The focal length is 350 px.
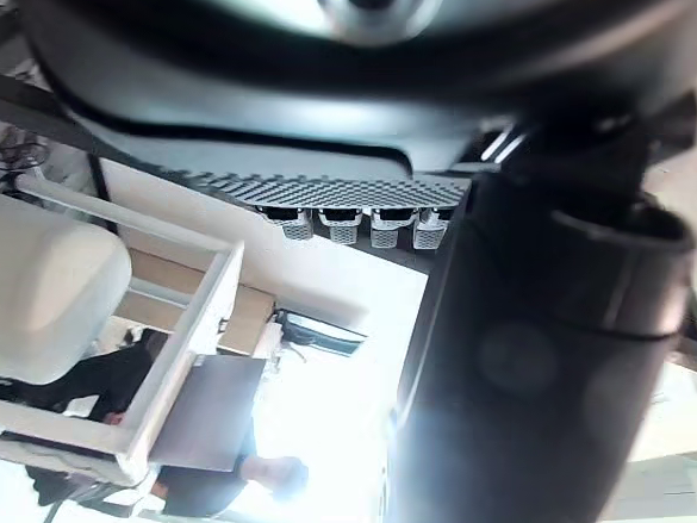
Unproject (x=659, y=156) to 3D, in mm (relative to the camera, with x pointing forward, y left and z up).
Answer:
(44, -40, 13)

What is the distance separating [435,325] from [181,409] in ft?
3.358

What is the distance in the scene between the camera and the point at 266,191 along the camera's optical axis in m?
0.077

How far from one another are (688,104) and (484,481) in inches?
2.21

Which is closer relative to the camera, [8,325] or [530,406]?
[530,406]

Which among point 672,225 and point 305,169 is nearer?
point 672,225

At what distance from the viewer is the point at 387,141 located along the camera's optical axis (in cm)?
5.0

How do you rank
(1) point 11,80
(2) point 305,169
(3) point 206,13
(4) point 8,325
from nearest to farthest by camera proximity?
(3) point 206,13, (2) point 305,169, (1) point 11,80, (4) point 8,325

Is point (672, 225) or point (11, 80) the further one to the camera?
point (11, 80)

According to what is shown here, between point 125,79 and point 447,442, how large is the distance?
0.066 meters

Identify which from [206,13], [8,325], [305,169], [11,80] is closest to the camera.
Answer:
[206,13]

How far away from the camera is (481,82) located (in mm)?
41

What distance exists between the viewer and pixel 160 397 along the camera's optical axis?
30.49 inches

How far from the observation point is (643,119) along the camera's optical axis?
4.2 cm

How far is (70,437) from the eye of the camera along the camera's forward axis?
2.327 feet

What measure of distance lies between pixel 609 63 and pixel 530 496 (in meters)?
0.055

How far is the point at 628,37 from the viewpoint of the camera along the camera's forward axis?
0.118 feet

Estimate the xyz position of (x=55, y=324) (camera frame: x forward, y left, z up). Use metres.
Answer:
(0.836, 0.657, -0.144)

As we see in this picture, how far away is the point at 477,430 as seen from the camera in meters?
0.047

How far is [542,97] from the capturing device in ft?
0.135

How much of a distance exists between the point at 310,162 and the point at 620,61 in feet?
0.137

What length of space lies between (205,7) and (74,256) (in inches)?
39.90

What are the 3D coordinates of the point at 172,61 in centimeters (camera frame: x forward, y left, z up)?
(4.5, 2.0, 2.3)
